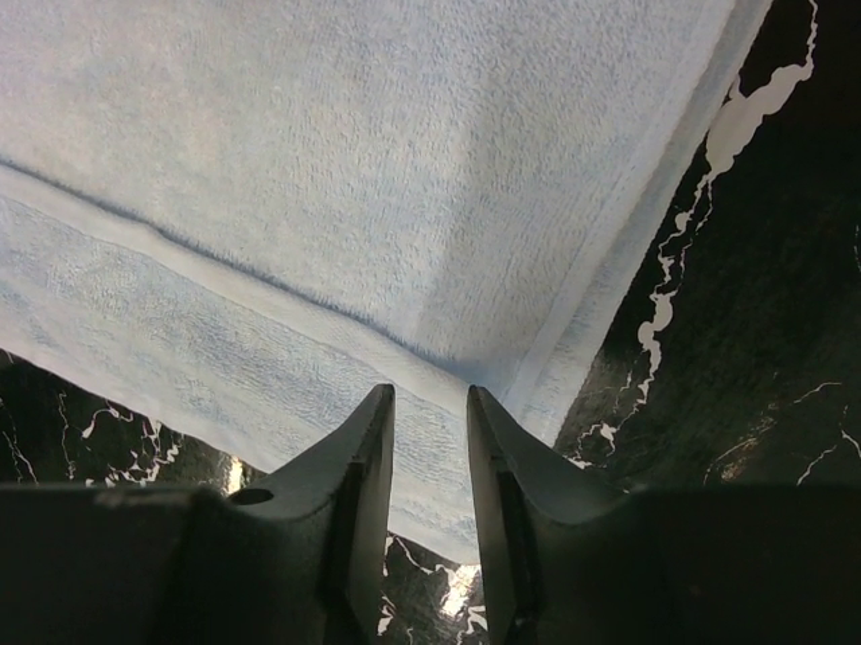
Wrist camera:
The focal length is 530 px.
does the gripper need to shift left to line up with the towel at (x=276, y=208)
yes
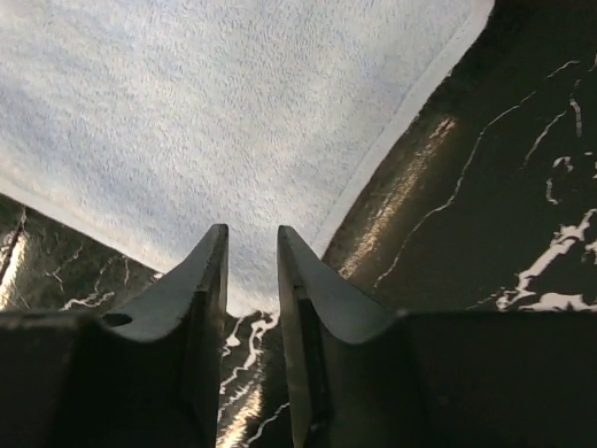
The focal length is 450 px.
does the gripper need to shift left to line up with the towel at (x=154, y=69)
yes
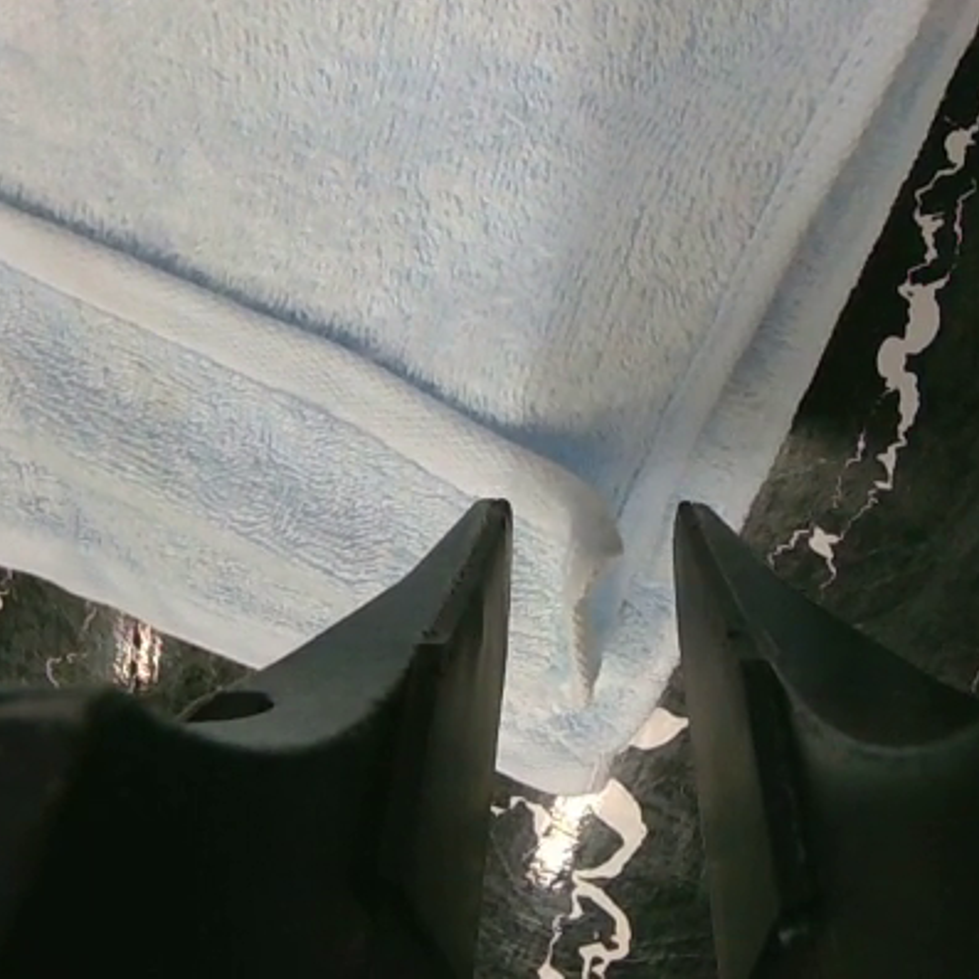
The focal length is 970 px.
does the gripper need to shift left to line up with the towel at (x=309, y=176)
yes
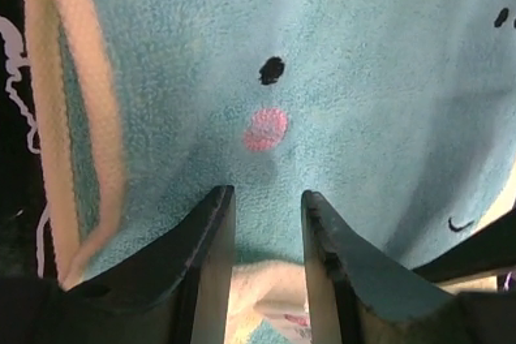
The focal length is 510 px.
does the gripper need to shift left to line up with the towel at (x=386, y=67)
no
